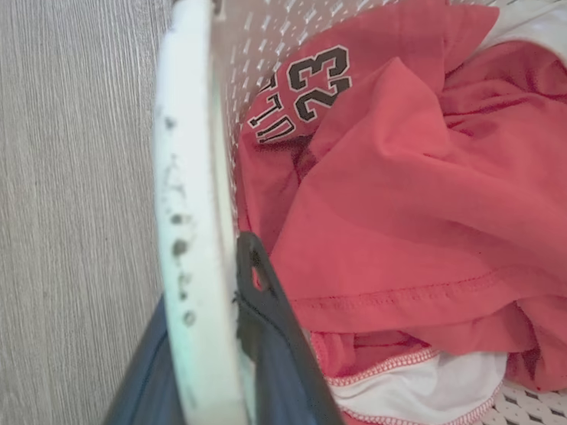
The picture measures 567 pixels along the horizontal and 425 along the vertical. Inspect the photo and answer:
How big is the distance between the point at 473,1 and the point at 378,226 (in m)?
0.124

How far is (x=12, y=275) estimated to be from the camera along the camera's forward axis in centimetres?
33.1

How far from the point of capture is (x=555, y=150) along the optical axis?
177 millimetres

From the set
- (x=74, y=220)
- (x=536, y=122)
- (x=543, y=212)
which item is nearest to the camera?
(x=543, y=212)

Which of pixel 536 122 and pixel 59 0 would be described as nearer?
pixel 536 122

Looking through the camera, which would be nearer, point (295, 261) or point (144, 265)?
point (295, 261)

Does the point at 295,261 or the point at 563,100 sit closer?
the point at 295,261

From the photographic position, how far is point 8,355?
1.083ft

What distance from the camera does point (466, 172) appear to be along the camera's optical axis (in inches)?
5.56

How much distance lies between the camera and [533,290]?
16.9 centimetres

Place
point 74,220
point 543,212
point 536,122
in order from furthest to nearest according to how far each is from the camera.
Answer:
point 74,220
point 536,122
point 543,212

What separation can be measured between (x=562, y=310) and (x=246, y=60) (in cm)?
17.7

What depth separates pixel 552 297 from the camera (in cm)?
17.8

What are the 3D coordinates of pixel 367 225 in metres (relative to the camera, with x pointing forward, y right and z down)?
(0.156, 0.033, 0.005)

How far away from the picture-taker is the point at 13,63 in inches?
13.16

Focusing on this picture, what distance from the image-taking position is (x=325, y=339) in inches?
6.54

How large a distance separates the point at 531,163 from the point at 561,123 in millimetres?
32

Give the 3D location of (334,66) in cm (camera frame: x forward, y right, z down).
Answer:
(17.3, 2.3, -6.8)

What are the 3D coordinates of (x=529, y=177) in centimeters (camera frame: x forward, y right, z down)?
(16.8, 10.3, -1.5)

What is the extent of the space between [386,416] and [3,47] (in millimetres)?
447

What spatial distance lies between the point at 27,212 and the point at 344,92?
33.0cm

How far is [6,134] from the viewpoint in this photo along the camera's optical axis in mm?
331

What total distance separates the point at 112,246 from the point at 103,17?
0.781ft
